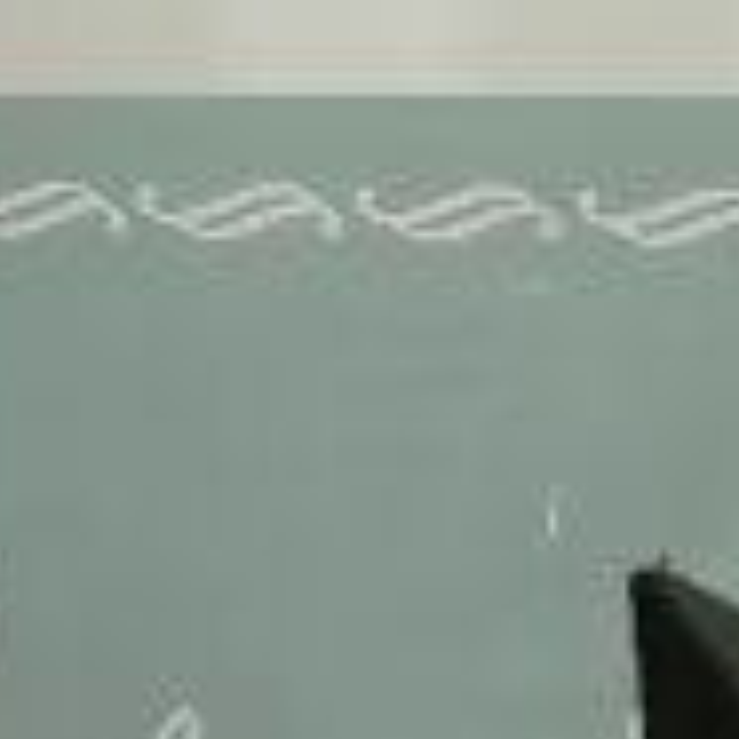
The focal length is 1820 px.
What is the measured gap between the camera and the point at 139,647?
0.327 m

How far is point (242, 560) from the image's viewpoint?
1.054ft

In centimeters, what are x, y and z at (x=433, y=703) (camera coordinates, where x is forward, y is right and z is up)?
(32.7, 1.1, -5.9)

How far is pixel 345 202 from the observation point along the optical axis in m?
0.303

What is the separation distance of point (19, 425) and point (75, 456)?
1.1 cm

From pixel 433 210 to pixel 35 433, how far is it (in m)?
0.080

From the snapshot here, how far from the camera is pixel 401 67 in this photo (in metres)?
0.297

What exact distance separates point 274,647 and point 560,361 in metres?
0.072

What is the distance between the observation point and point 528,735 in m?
0.328

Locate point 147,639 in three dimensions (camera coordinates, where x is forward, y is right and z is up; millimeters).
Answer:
(326, -40, -48)

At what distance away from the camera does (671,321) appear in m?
0.307

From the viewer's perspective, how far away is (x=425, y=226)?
304 mm

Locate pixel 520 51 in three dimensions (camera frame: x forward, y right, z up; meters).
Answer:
(0.295, 0.025, 0.052)

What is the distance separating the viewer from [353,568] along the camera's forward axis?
0.321m

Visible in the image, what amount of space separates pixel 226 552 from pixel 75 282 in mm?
55

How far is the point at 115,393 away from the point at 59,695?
0.191 ft

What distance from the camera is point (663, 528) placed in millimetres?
316

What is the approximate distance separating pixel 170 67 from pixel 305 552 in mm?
88
